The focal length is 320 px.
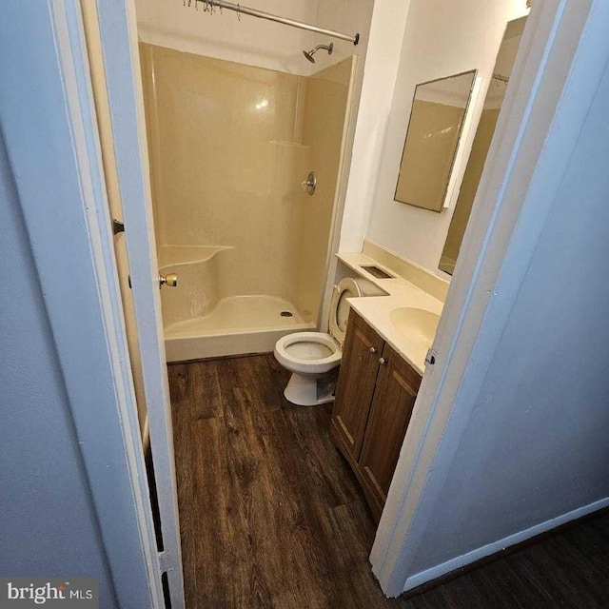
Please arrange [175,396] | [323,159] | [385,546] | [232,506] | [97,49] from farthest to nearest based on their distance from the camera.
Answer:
[323,159], [175,396], [232,506], [385,546], [97,49]

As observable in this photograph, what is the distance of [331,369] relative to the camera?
1862 millimetres

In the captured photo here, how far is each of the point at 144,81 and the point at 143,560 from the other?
2741 millimetres

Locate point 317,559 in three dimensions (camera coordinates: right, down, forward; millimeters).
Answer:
(50, 995, 1253)

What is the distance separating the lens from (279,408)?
1.97 meters

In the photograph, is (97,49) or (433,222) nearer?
(97,49)

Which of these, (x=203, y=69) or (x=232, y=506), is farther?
(x=203, y=69)

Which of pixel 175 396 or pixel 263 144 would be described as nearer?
pixel 175 396

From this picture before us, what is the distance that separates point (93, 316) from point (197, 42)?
2605 millimetres

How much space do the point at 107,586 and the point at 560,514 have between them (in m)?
1.75

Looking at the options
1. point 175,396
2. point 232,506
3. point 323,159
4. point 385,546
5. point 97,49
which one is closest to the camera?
point 97,49

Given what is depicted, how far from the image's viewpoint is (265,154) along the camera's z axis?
107 inches

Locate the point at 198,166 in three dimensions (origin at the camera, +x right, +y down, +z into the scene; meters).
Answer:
(-0.86, -1.11, 2.60)

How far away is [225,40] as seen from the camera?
2.32 meters

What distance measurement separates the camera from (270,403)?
2.00m

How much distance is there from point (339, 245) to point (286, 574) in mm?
1724

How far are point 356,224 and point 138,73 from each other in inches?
64.1

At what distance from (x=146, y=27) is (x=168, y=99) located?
41cm

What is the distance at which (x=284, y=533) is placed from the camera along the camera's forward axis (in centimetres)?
133

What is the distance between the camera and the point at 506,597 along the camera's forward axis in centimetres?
120

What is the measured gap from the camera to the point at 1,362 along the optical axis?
49 centimetres

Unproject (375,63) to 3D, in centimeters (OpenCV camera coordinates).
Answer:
(39, -134, 178)

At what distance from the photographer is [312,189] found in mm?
2553
